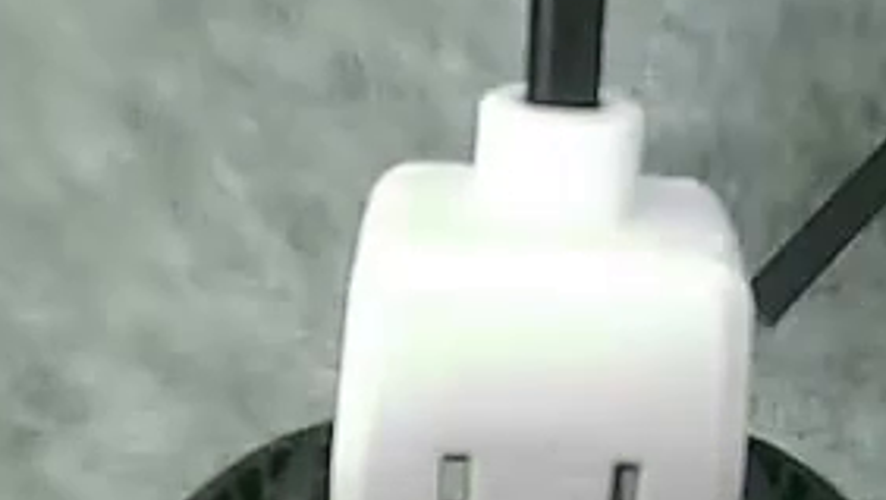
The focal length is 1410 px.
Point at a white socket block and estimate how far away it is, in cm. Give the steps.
Location: (532, 347)
Opposite edges: (333, 436), (747, 458)
Apparent size = sqrt((747 - 333)^2 + (458 - 436)^2) = 415 px
Actual size: about 3.3 cm
Distance from the camera = focal length * actual size / apparent size = 1410 * 3.3 / 415 = 11.2 cm
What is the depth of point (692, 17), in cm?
17.5
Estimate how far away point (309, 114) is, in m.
0.180
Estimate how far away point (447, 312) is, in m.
0.109
